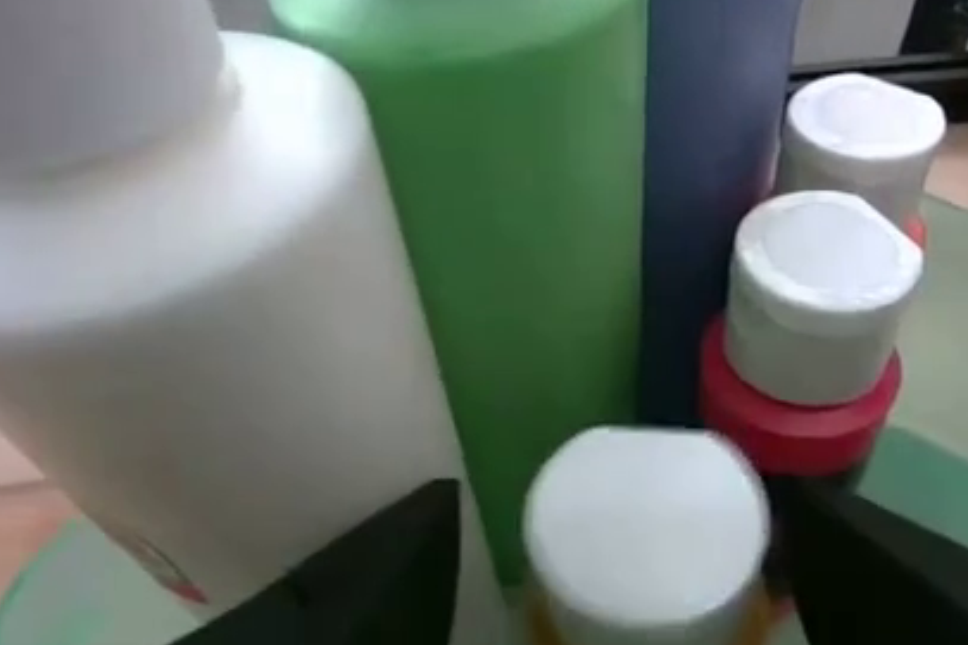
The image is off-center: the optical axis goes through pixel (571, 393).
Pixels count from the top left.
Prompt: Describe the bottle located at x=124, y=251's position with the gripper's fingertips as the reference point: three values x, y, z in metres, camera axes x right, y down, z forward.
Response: (-0.043, -0.028, -0.052)

